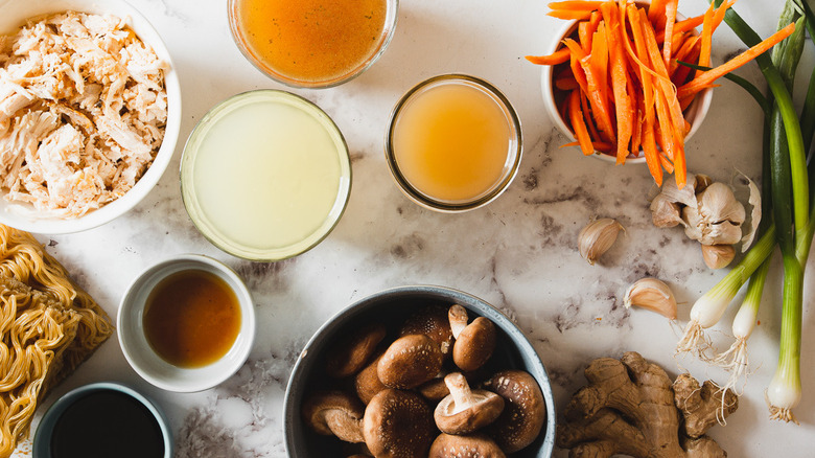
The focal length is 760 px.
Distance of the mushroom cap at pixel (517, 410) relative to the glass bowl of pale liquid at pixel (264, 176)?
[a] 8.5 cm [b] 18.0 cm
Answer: b
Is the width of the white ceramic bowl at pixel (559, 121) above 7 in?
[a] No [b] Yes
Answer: a
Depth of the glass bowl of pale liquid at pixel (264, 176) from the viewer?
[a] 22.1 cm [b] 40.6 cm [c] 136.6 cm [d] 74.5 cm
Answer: b
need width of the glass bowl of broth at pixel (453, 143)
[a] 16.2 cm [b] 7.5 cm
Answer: b
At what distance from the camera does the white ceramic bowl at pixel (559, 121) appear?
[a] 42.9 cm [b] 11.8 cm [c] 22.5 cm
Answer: a
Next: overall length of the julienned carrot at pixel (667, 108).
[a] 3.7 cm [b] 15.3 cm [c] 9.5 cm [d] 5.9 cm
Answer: c
